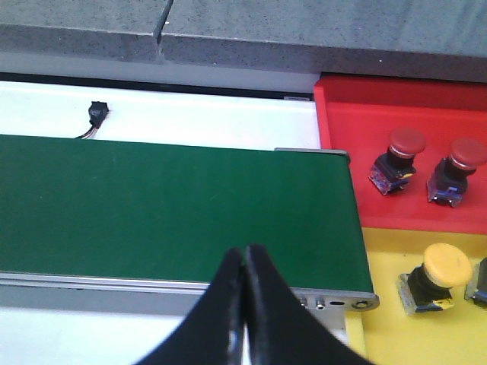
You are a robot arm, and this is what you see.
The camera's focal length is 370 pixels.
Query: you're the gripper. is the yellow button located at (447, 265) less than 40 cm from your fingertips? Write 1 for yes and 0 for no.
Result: 1
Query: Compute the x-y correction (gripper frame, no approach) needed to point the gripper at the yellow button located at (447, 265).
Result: 16.0 cm right, 10.4 cm down
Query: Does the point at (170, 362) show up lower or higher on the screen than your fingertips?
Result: lower
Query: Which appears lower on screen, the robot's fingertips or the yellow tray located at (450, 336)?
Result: the yellow tray located at (450, 336)
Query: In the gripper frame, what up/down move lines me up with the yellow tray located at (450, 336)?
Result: 18.5 cm down
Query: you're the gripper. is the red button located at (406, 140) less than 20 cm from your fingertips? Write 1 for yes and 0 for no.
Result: 0
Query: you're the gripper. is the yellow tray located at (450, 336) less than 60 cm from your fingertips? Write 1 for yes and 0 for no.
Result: 1
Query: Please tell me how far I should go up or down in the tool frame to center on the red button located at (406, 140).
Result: 3.5 cm down
